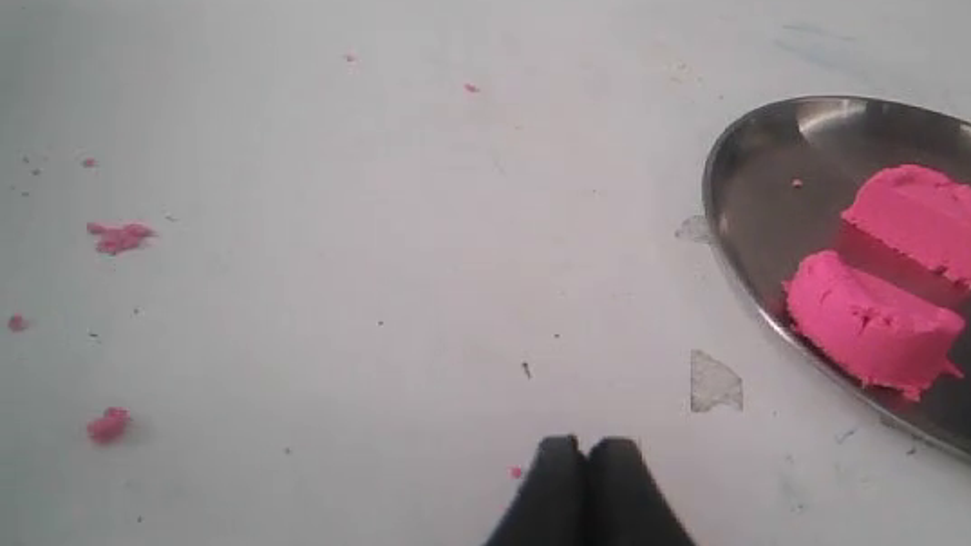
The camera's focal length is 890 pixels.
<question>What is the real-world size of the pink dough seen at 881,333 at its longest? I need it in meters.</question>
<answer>0.079</answer>
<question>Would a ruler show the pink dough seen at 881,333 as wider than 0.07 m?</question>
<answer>No.</answer>
